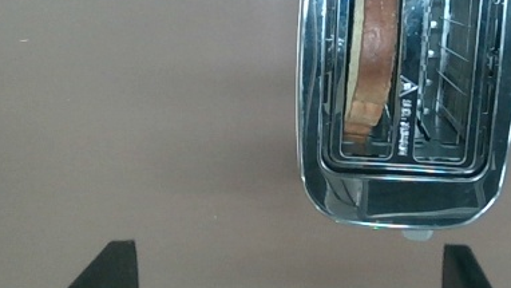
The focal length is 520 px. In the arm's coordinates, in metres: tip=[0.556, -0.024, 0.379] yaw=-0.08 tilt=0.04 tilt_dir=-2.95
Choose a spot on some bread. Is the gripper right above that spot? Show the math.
Bread: pixel (368, 39)
Spot straight below the gripper: (323, 115)
Offset right in the picture ≈ 0.028 m
Offset up in the picture ≈ 0.059 m
Picture right, in the arm's axes = (cos(yaw), sin(yaw)) = (cos(-0.08), sin(-0.08)) = (0.997, -0.080)
Picture up, in the arm's axes = (-sin(yaw), cos(yaw)) = (0.080, 0.997)
Move = offset right * picture right + offset up * picture up = 0.028 * (0.997, -0.080) + 0.059 * (0.080, 0.997) = (0.033, 0.057) m
Target = tip + move = (0.556, -0.024) + (0.033, 0.057) = (0.589, 0.033) m
Distance to move = sqrt(0.033^2 + 0.057^2) = 0.066 m
Lined up (within 0.02 m)? 0.066 >= 0.02, so no
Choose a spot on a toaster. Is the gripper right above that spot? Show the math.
Toaster: pixel (320, 79)
Spot straight below the gripper: (323, 115)
Offset right in the picture ≈ -0.001 m
Offset up in the picture ≈ 0.027 m
Picture right, in the arm's axes = (cos(yaw), sin(yaw)) = (cos(-0.08), sin(-0.08)) = (0.997, -0.080)
Picture up, in the arm's axes = (-sin(yaw), cos(yaw)) = (0.080, 0.997)
Move = offset right * picture right + offset up * picture up = -0.001 * (0.997, -0.080) + 0.027 * (0.080, 0.997) = (0.001, 0.027) m
Target = tip + move = (0.556, -0.024) + (0.001, 0.027) = (0.557, 0.003) m
Distance to move = sqrt(0.001^2 + 0.027^2) = 0.027 m
Lined up (within 0.02 m)? 0.027 >= 0.02, so no
